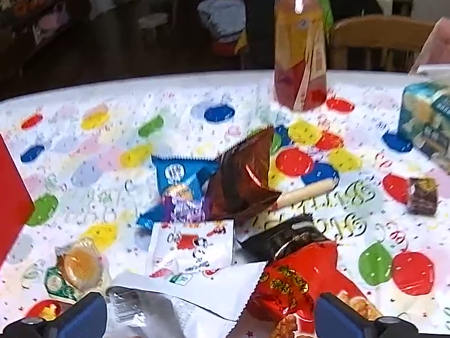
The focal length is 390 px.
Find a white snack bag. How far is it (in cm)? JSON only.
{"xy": [181, 249], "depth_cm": 30.9}
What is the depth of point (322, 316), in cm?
11.8
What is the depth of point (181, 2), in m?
3.217
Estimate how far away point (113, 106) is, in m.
0.589
